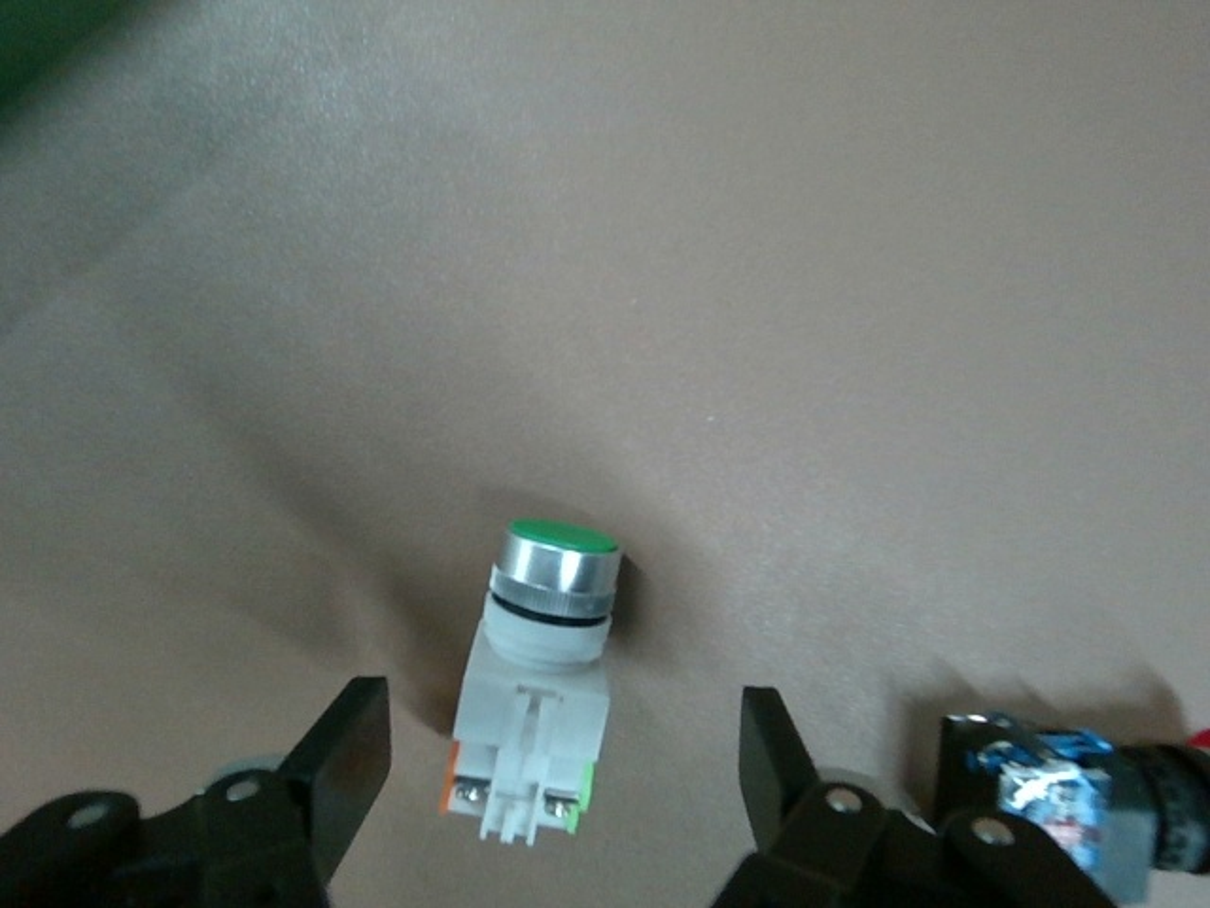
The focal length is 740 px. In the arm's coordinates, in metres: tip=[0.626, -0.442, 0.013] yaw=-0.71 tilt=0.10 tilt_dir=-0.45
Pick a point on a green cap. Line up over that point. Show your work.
Green cap: pixel (564, 538)
Where the gripper would land: (565, 739)
Gap right in the picture ≈ 0.001 m
Gap up in the picture ≈ 0.047 m
Picture right, in the arm's axes = (cos(yaw), sin(yaw)) = (cos(-0.71), sin(-0.71)) = (0.758, -0.652)
Picture up, in the arm's axes = (-sin(yaw), cos(yaw)) = (0.652, 0.758)
Move = gap right × picture right + gap up × picture up = 0.001 × (0.758, -0.652) + 0.047 × (0.652, 0.758) = (0.031, 0.035) m
Goal = tip + move = (0.626, -0.442) + (0.031, 0.035) = (0.657, -0.407) m
Length of the move = √(0.031² + 0.035²) = 0.047 m
Lined up to begin with (within 0.02 m)? 0.047 ≥ 0.02, so no
